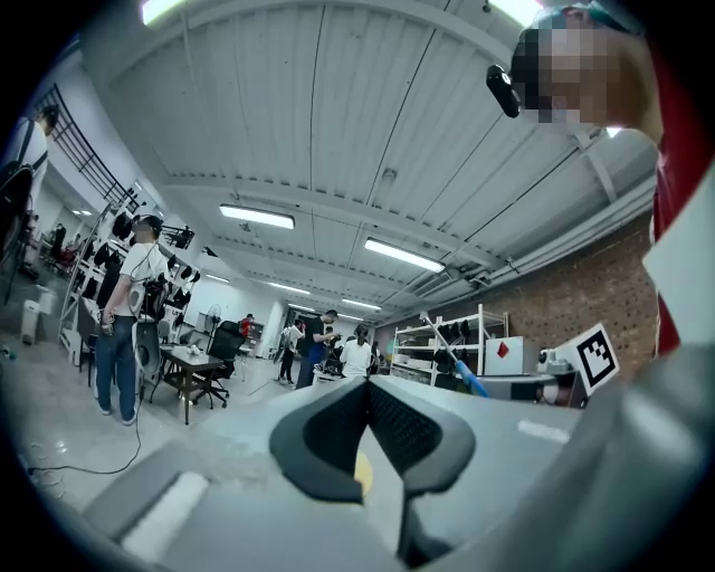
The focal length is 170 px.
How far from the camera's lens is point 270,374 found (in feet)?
12.120

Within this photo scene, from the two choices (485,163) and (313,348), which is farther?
(313,348)

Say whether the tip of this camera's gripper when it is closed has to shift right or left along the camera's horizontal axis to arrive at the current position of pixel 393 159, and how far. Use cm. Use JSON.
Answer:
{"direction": "right", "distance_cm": 31.7}

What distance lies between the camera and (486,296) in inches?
100.53

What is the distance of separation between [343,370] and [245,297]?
13.268 feet

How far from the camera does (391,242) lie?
8.483ft

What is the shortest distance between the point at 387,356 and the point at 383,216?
408.0 centimetres

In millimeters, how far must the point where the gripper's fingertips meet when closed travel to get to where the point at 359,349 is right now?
2115

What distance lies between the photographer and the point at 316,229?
2.594 metres

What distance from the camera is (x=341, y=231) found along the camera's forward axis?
256.6cm

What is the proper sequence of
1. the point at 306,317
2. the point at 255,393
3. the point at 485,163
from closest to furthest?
the point at 485,163 < the point at 255,393 < the point at 306,317

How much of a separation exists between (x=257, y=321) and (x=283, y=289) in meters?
1.200

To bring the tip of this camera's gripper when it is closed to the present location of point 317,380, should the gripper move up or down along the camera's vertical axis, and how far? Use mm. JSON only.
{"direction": "down", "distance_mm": 1200}

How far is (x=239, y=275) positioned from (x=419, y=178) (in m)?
5.287

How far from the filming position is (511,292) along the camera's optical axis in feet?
6.786

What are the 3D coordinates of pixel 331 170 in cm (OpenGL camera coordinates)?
(-30.4, 126.1, -157.5)

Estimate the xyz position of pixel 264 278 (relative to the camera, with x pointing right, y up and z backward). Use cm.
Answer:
(-280.3, 26.4, -454.8)

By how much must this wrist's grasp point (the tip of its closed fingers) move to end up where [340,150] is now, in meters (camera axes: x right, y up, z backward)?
(-0.195, 1.378, -1.236)

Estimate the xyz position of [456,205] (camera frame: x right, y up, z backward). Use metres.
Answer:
(1.115, 0.957, -1.669)

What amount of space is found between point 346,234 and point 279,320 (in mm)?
3608

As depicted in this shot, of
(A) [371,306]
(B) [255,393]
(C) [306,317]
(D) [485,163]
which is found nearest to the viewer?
(D) [485,163]

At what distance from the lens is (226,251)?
372.0 cm

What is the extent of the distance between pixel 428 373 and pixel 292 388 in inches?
110.45

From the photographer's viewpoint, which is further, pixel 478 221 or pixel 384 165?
pixel 478 221

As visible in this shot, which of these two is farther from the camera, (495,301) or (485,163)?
(495,301)

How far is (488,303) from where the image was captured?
97.08 inches

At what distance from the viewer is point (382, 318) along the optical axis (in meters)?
4.925
